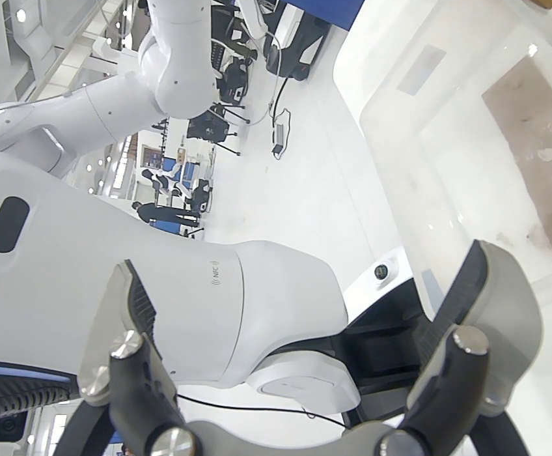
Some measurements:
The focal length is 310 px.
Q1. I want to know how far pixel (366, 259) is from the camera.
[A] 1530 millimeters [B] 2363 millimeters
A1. [A]

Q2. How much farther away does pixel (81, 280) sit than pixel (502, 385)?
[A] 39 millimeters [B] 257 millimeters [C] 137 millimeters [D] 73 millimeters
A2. [B]

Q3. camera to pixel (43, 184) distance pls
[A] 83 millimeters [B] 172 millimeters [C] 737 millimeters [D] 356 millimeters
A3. [D]

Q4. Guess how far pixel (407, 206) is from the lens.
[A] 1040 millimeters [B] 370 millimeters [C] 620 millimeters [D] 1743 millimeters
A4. [B]

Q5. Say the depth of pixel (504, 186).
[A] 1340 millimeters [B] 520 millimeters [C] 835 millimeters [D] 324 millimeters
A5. [D]

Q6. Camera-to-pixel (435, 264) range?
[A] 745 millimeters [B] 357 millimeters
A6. [B]

